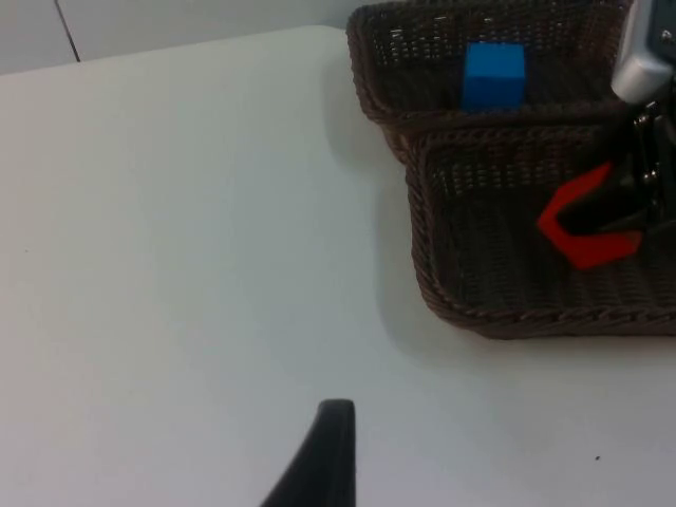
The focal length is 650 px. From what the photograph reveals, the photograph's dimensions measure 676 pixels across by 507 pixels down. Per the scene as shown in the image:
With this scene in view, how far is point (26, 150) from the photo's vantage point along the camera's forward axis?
2.010 feet

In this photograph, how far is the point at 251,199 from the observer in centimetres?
56.5

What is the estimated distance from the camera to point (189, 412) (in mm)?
434

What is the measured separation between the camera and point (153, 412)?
435mm

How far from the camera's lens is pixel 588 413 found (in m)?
0.43

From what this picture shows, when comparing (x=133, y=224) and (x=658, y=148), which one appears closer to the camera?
(x=658, y=148)

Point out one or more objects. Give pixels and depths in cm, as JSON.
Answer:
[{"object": "bare white bench", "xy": [191, 233], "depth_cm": 53.9}, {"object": "blue cube", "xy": [493, 74], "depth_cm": 55.9}]

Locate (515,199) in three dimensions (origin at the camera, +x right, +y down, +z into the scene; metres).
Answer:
(0.144, -0.055, 0.539)

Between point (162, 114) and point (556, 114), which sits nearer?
point (556, 114)

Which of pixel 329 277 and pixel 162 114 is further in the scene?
pixel 162 114

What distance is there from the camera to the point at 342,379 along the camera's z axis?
447 mm

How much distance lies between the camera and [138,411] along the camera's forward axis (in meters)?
0.44

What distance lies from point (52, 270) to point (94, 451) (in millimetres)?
167

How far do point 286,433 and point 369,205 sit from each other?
0.22m

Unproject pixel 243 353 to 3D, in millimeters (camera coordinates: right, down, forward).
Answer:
(-71, 63, 463)

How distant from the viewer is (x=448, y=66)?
663 millimetres

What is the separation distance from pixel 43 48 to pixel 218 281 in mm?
369

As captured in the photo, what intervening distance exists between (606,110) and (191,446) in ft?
1.33
